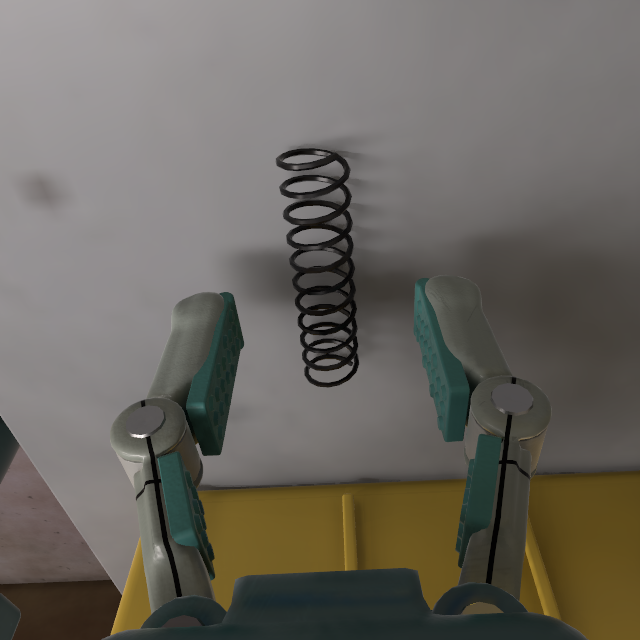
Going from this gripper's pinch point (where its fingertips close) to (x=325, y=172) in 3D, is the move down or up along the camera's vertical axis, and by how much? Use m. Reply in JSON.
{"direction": "up", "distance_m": 0.038}

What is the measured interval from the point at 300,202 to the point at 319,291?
21mm

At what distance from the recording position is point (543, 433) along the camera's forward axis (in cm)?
9.0

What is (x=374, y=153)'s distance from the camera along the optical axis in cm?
12.5

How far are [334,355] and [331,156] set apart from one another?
6.9 cm

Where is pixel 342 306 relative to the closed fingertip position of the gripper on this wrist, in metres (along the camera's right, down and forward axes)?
(0.004, -0.007, 0.015)

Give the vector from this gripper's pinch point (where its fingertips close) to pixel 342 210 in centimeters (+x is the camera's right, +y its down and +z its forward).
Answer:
(0.3, -2.7, 0.0)

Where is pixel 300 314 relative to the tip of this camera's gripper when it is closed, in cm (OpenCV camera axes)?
(-0.7, -0.5, 2.8)

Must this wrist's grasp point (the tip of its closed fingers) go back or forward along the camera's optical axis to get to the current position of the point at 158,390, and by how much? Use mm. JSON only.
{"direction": "back", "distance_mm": 19}

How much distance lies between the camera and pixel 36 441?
0.627 ft

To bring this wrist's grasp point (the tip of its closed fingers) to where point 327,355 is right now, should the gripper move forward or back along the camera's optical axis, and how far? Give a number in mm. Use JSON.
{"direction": "forward", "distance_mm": 44}

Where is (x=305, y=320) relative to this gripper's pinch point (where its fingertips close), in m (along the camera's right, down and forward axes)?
(-0.006, -0.004, 0.037)

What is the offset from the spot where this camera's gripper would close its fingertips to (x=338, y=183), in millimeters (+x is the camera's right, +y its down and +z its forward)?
(2, -32, -5)

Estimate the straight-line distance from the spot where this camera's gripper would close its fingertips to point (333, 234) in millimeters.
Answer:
31

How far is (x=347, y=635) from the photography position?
0.06m

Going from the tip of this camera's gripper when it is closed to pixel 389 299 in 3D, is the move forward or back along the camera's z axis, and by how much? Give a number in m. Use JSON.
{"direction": "forward", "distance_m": 0.032}

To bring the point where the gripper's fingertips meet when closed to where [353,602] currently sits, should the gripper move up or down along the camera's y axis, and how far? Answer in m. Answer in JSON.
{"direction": "down", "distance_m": 0.027}

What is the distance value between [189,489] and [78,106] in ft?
0.28

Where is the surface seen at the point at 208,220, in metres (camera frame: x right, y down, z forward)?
(-0.027, -0.025, 0.136)

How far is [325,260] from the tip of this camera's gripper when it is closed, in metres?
0.03
